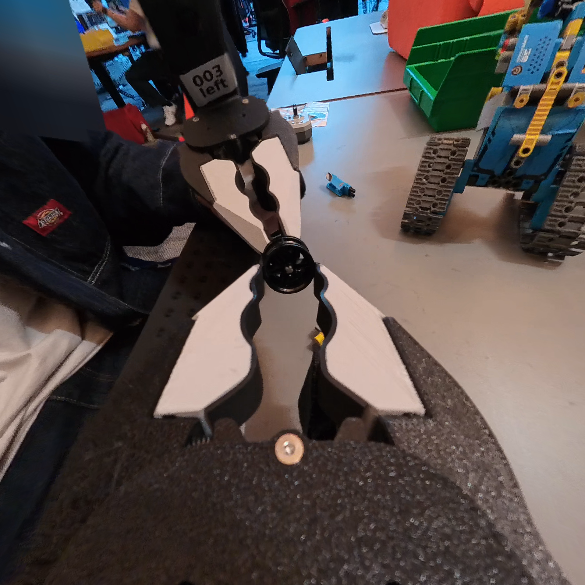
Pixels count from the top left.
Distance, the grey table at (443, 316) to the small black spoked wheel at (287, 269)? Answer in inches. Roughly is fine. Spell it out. six inches
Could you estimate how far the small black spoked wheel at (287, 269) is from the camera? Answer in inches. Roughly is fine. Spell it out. six inches
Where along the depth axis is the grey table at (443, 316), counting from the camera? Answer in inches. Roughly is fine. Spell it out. nine inches
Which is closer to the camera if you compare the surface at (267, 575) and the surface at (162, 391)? the surface at (267, 575)
